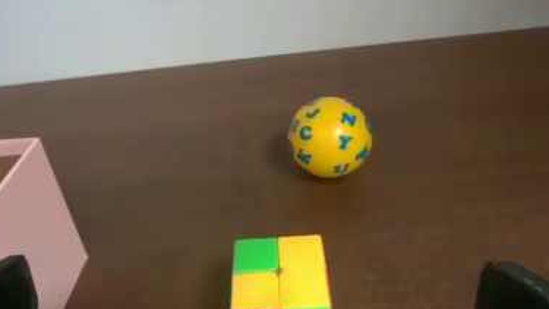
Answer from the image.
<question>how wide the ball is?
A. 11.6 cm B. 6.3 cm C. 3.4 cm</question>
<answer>B</answer>
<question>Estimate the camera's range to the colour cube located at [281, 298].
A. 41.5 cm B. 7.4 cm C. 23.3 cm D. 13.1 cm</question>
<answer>C</answer>
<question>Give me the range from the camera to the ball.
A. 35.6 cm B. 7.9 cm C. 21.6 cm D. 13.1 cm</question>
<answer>A</answer>
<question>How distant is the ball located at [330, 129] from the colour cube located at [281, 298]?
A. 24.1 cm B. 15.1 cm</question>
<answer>B</answer>
